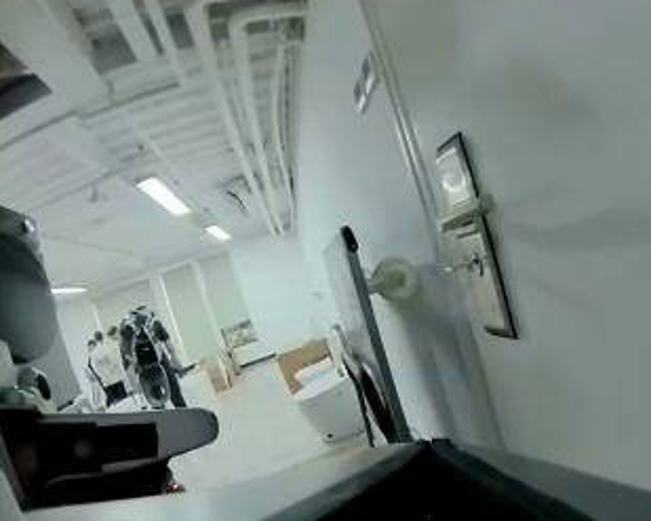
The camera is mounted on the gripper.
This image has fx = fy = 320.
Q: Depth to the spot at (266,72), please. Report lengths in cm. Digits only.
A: 195.3
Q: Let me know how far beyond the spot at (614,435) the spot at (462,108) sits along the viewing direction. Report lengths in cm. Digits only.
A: 15.6
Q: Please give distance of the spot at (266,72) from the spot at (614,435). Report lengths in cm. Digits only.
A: 232.6
